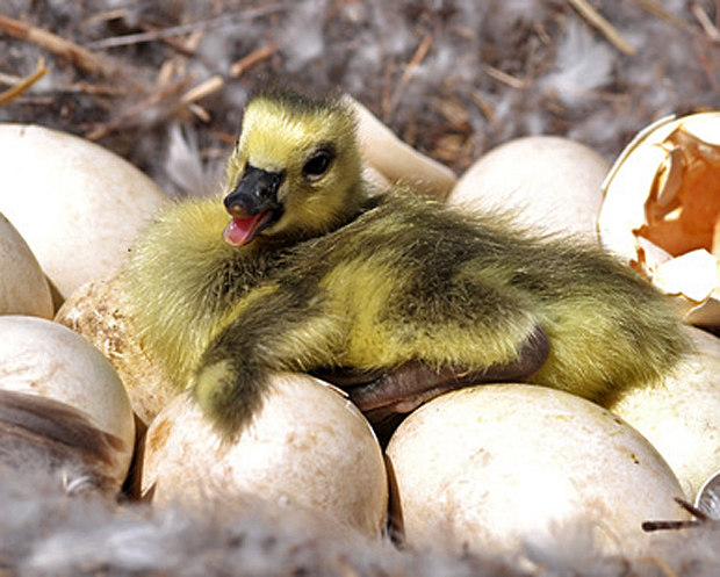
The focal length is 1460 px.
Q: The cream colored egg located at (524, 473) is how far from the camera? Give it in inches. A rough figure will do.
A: approx. 13 inches
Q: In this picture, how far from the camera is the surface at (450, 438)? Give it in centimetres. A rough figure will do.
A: approx. 36 centimetres
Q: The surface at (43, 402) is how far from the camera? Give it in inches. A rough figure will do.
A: approx. 13 inches
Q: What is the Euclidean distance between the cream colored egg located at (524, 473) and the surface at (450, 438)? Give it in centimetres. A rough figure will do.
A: approx. 2 centimetres
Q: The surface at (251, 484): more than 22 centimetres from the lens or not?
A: yes
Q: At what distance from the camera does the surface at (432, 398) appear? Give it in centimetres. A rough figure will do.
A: approx. 37 centimetres
